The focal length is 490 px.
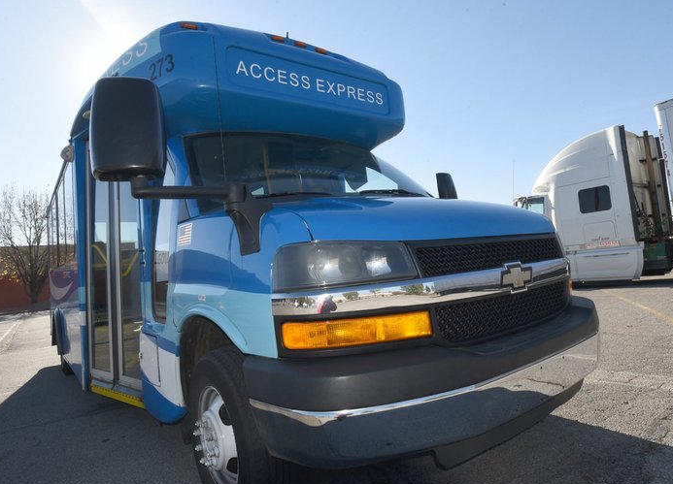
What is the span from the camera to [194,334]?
2732 millimetres

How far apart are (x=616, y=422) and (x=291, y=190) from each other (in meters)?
2.53

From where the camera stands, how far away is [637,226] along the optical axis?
11.1m

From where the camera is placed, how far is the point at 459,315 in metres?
2.13

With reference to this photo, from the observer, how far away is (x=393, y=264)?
2020 millimetres

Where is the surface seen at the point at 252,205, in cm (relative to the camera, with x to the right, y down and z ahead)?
(-38, -17, 219)

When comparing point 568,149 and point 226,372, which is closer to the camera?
point 226,372

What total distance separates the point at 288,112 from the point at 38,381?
5420mm

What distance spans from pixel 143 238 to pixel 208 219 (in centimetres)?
99

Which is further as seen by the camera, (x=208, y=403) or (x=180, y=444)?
(x=180, y=444)

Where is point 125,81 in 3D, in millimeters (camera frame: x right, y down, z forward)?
(-961, -730, 2208)

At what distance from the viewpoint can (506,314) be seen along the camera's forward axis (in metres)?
2.35

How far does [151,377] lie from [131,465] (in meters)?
0.65

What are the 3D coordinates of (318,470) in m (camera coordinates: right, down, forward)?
(-0.10, 1.25, 2.64)

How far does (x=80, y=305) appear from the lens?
4.47 metres

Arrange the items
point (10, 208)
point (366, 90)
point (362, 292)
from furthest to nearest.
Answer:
point (10, 208), point (366, 90), point (362, 292)

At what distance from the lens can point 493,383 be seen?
78.1 inches

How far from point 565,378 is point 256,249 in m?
1.65

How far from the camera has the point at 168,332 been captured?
282 centimetres

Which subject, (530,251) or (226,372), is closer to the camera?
(226,372)

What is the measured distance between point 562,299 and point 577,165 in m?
10.2

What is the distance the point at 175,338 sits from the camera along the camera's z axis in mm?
2740

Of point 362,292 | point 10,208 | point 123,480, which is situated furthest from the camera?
point 10,208
